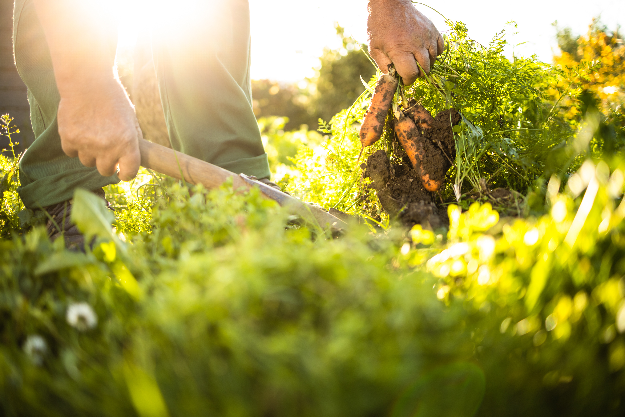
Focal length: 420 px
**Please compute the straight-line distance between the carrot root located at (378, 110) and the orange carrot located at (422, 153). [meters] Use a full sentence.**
As the crow flies, the carrot root located at (378, 110) to the orange carrot located at (422, 153) is 0.091 m.

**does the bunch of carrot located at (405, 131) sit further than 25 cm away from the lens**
Yes

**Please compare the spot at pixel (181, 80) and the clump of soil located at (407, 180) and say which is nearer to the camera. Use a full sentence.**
Of the spot at pixel (181, 80) and the clump of soil located at (407, 180), the shallower in depth is the clump of soil located at (407, 180).

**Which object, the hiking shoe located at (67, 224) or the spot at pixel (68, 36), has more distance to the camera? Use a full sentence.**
Comparing the hiking shoe located at (67, 224) with the spot at pixel (68, 36), the object at greater depth is the hiking shoe located at (67, 224).

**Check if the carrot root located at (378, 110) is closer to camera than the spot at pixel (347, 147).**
Yes

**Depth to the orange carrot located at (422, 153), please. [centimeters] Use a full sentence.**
Measured from the camera, the orange carrot located at (422, 153) is 59.5 cm away.

